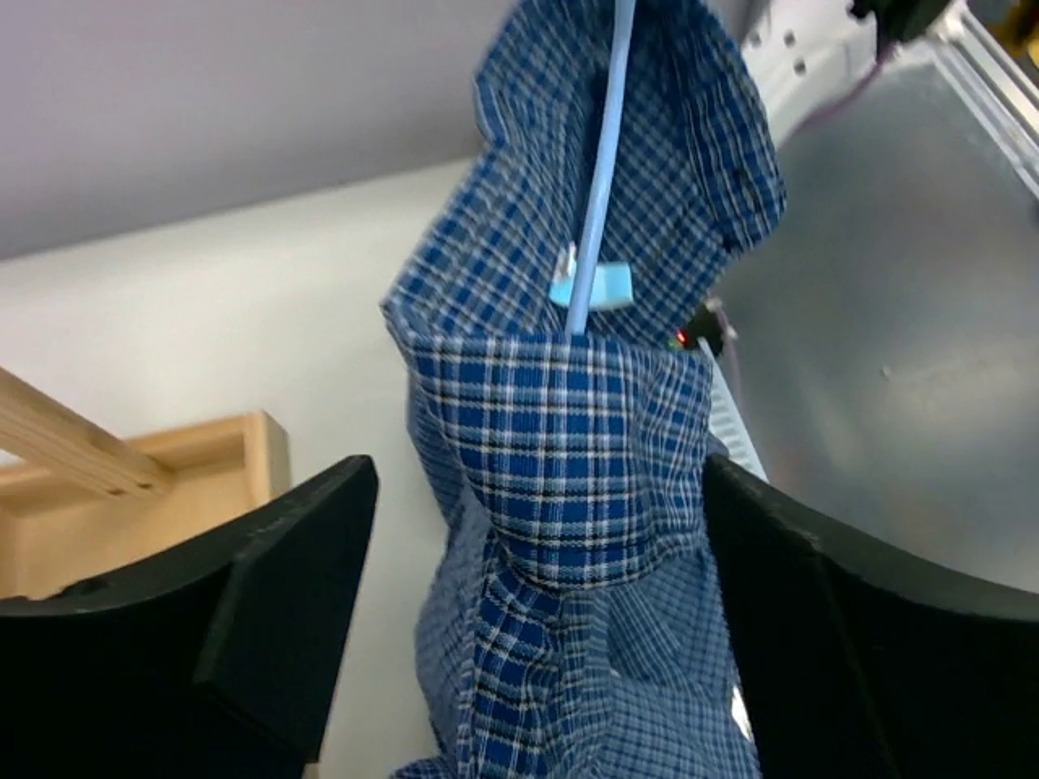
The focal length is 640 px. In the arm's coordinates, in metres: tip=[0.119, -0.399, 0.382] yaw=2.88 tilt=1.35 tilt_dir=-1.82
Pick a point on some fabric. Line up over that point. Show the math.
Fabric: at (582, 417)
Spot straight below the gripper: (566, 642)
Offset right in the image ≈ 0.012 m
Offset up in the image ≈ 0.010 m
Image right, in the arm's axes = (cos(yaw), sin(yaw)) = (cos(2.88), sin(2.88)) = (-0.966, 0.259)
Image up, in the arm's axes = (-sin(yaw), cos(yaw)) = (-0.259, -0.966)
Move = offset right × image right + offset up × image up = 0.012 × (-0.966, 0.259) + 0.010 × (-0.259, -0.966) = (-0.014, -0.007) m
Target = tip + move = (0.119, -0.399) + (-0.014, -0.007) = (0.105, -0.406) m
Distance to move = √((-0.014)² + (-0.007)²) = 0.016 m
Lined up already (within 0.02 m)? 0.016 < 0.02, so yes
